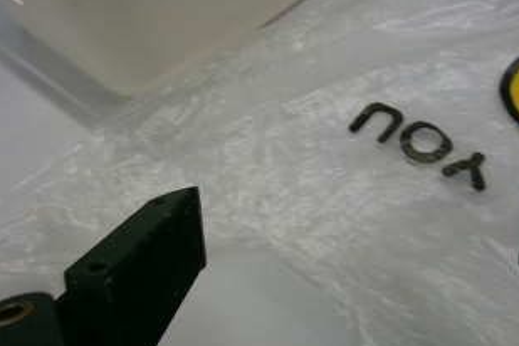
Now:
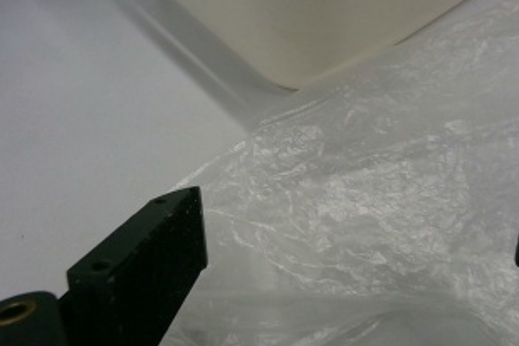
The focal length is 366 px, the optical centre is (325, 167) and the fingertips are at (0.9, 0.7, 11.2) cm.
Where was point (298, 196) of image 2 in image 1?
[131, 181]
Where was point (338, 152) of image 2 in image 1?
[167, 140]
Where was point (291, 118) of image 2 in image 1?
[126, 118]
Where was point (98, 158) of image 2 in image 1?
out of view
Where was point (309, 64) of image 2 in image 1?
[138, 71]
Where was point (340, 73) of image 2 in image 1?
[170, 77]
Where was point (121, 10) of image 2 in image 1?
out of view
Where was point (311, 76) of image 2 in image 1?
[146, 83]
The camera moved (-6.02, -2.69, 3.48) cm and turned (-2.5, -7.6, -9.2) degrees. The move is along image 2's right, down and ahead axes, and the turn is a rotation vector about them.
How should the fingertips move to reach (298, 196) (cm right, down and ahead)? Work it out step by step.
In image 1: (131, 181)
Lens distortion: small
Without the rotation = (131, 181) rotated by (2.5, 7.6, 9.2) degrees = (191, 139)
Disparity in x = 191 - 298 = -107 px
Pixels from centre = 191 - 325 = -134 px
Depth = (focal length * move right - pixels from centre * move ahead) / disparity = (366 * (-6.02) - (-134) * 3.48) / (-107) = (-2203.32 - (-466.32)) / (-107) = -1737 / (-107) = 16.2 cm
Right of the camera = (x - centre x) * depth / focal length = (298 - 325) * 16.2 / 366 = -1.2 cm
Down from the camera = (y - centre y) * depth / focal length = (196 - 167) * 16.2 / 366 = 1.3 cm
From the fingertips = (right, down, depth) - fingertips = (-1.2, 1.3, 16.2) - (0.9, 0.7, 11.2) = (-2.1, 0.6, 5.0) cm
Would the fingertips close on that exact spot? no
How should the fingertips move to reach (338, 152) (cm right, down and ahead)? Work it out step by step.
In image 1: (167, 140)
Lens distortion: small
Without the rotation = (167, 140) rotated by (2.5, 7.6, 9.2) degrees = (228, 105)
Disparity in x = 228 - 338 = -110 px
Pixels from centre = 228 - 325 = -97 px
Depth = (focal length * move right - pixels from centre * move ahead) / disparity = (366 * (-6.02) - (-97) * 3.48) / (-110) = (-2203.32 - (-337.56)) / (-110) = -1865.76 / (-110) = 17.0 cm
Right of the camera = (x - centre x) * depth / focal length = (338 - 325) * 17.0 / 366 = 0.6 cm
Down from the camera = (y - centre y) * depth / focal length = (152 - 167) * 17.0 / 366 = -0.7 cm
From the fingertips = (right, down, depth) - fingertips = (0.6, -0.7, 17.0) - (0.9, 0.7, 11.2) = (-0.3, -1.4, 5.8) cm
Would the fingertips close on that exact spot? no
